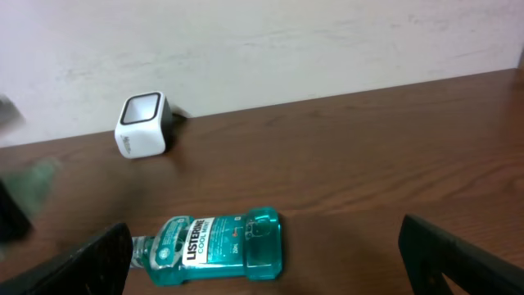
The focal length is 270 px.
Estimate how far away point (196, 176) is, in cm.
42.1
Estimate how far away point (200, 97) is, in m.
0.592
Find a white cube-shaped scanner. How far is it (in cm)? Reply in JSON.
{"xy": [144, 125], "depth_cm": 46.9}
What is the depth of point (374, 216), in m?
0.297
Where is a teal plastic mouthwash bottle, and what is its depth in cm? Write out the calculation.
Location: (223, 246)
Endpoints: (204, 218), (207, 278)
Apparent size = √((207 - 204)² + (278 - 218)²) = 60 px
Physical size ≈ 5.9 cm
Distance = focal length · physical size / apparent size = 270 · 5.9 / 60 = 26.6 cm
